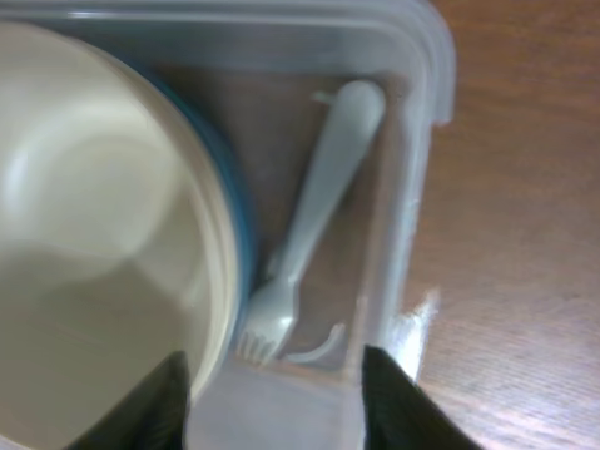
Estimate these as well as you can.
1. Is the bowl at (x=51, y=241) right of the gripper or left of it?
left
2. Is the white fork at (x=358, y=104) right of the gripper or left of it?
right
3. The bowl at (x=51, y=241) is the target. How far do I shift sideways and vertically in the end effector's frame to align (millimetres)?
left: 117; down: 30
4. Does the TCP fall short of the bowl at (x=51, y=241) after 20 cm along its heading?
No.
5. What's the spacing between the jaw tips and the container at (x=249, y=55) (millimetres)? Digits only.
158
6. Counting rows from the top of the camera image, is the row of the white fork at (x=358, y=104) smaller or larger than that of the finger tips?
Smaller.
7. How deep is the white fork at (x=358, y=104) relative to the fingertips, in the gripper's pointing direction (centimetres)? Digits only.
12.1
